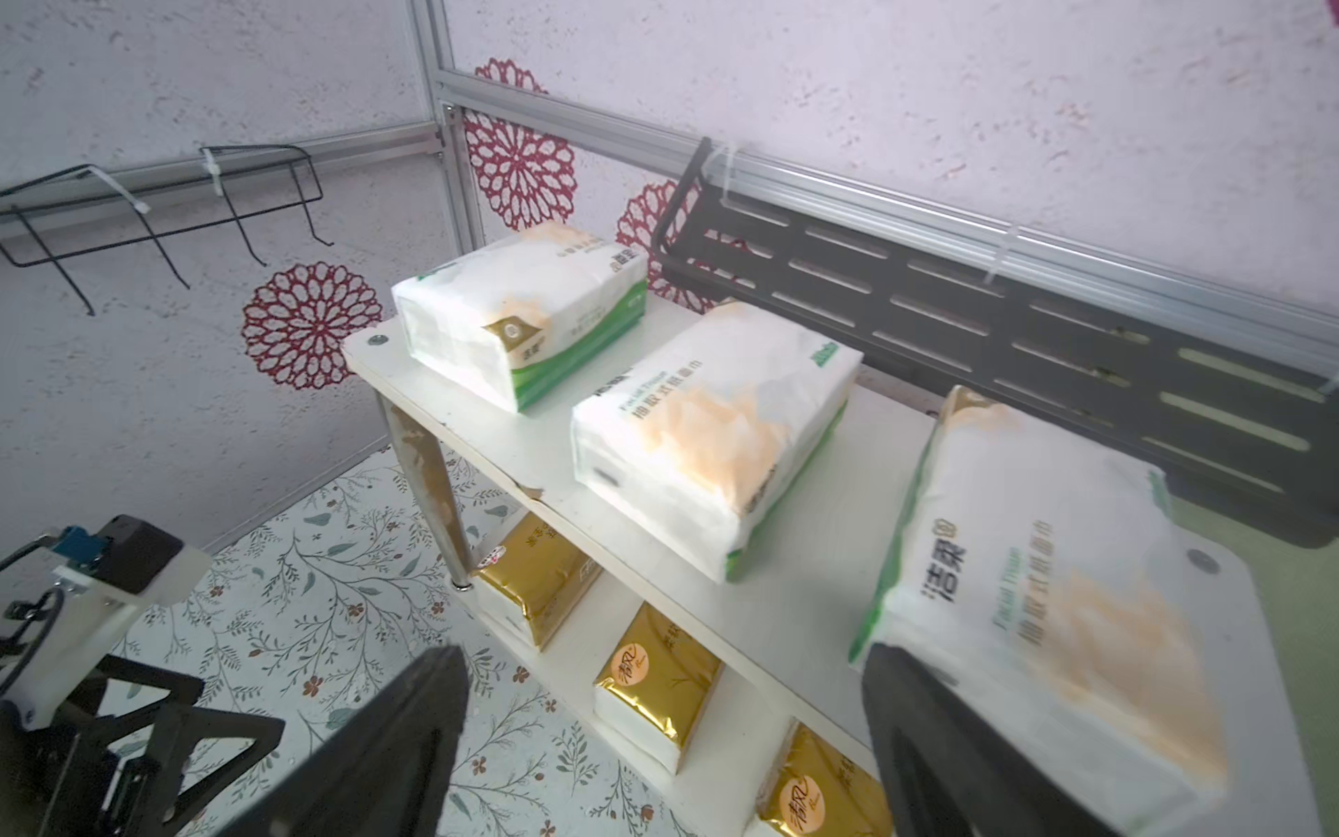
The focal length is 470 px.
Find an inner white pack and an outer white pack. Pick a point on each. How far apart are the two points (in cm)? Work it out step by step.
Inner white pack: at (694, 437), depth ≈ 19.3 cm
Outer white pack: at (518, 309), depth ≈ 25.3 cm
Gap in the image plane ≈ 11.0 cm
Depth gap = 25.3 − 19.3 = 6.0 cm
Straight-line distance = √(gap in the image plane² + depth gap²) = √(11.0² + 6.0²) = 12.5 cm
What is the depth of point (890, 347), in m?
0.37
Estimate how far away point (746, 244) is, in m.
0.44
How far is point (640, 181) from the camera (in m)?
0.55
